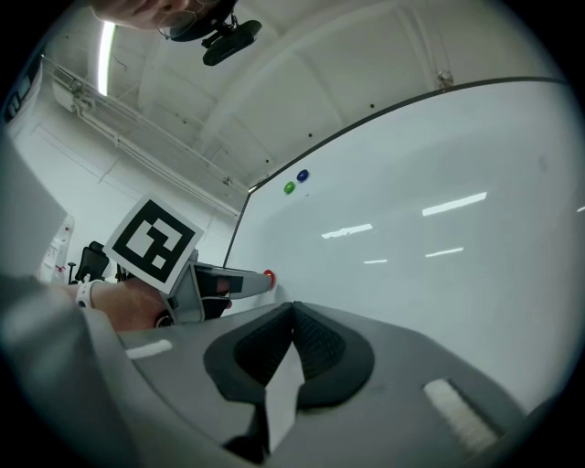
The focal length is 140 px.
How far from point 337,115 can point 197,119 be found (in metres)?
2.445

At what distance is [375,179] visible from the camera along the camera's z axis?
0.550 ft

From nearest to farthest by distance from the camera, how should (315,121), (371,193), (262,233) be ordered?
1. (371,193)
2. (262,233)
3. (315,121)

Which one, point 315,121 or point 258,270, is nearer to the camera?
point 258,270

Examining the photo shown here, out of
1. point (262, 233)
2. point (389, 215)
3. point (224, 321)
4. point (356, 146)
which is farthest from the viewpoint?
point (262, 233)

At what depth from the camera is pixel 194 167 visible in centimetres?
227.0

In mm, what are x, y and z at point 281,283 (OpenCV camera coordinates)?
(-18, 82, 210)

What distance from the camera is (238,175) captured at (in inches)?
111.18

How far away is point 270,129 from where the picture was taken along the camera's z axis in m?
2.053

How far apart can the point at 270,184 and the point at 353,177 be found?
282 mm

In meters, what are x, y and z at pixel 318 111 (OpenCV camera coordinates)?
(0.388, -1.855, 1.705)

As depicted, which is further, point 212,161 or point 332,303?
point 212,161

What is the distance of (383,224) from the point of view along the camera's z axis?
139mm

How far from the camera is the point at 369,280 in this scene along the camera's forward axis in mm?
127

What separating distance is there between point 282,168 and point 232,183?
6.840 ft

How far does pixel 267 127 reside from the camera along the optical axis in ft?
6.634

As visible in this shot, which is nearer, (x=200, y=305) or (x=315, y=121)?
(x=200, y=305)

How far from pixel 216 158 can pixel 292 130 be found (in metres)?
1.714

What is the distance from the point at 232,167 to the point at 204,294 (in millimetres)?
3228

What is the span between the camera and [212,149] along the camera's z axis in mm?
2378

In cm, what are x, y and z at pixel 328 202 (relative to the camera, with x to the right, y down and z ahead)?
(5.6, -4.7, 21.4)

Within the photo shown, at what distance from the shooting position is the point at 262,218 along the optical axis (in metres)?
0.352

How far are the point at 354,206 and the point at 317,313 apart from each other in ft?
0.480
